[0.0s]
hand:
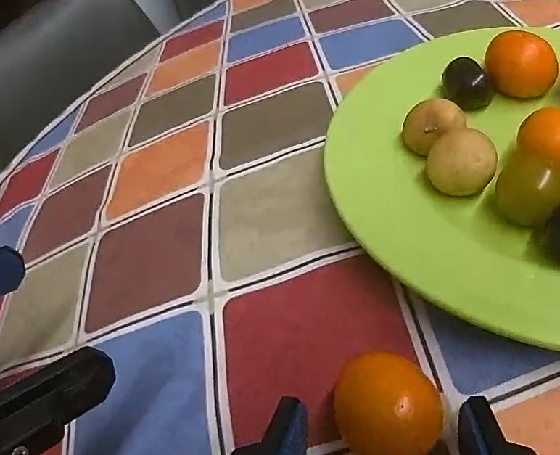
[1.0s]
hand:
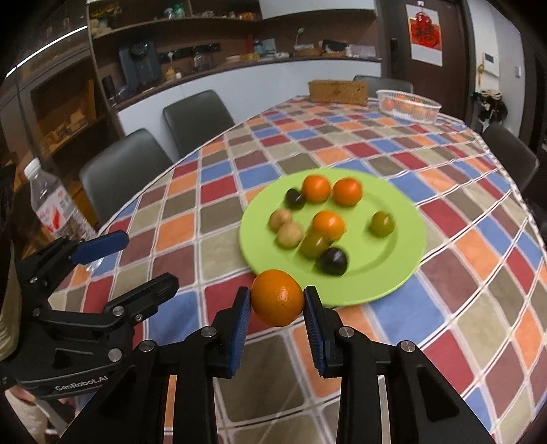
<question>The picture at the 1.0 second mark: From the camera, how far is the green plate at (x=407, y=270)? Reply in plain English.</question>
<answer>Looks like 0.173 m.</answer>
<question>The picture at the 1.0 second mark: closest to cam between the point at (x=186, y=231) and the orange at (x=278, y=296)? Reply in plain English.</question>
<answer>The orange at (x=278, y=296), I think.</answer>
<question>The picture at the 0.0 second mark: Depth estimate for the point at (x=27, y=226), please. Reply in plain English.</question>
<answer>Around 0.293 m.</answer>
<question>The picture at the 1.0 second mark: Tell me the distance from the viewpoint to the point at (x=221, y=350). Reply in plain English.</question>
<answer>About 0.071 m.</answer>
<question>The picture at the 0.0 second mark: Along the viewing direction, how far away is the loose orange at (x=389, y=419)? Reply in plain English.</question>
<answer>Roughly 0.104 m from the viewpoint.</answer>
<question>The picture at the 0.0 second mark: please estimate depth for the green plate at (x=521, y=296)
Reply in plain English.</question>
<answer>0.122 m or so.</answer>
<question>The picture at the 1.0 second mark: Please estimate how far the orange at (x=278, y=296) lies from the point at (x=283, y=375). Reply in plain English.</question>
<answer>My estimate is 0.091 m.</answer>
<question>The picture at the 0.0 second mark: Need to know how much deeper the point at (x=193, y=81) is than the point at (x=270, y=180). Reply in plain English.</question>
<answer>By about 0.126 m.</answer>
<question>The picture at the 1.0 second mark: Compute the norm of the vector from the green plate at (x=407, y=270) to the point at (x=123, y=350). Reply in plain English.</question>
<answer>approx 0.222 m</answer>
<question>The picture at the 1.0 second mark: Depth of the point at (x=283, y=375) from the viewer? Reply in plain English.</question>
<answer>Maybe 0.147 m.</answer>
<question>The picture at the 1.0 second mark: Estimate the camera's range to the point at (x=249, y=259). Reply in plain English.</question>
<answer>Roughly 0.211 m from the viewpoint.</answer>
